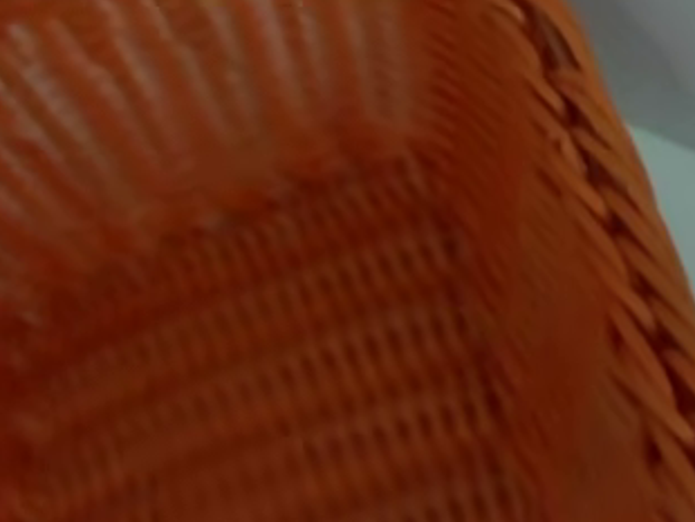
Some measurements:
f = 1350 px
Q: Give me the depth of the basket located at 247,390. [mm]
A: 372 millimeters
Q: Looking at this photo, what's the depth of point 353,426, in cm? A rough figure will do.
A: 36 centimeters
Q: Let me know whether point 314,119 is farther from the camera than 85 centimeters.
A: No
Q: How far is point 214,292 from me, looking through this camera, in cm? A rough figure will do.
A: 39 centimeters
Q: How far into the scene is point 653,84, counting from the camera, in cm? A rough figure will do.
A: 34 centimeters
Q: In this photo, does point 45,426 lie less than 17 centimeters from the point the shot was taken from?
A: No
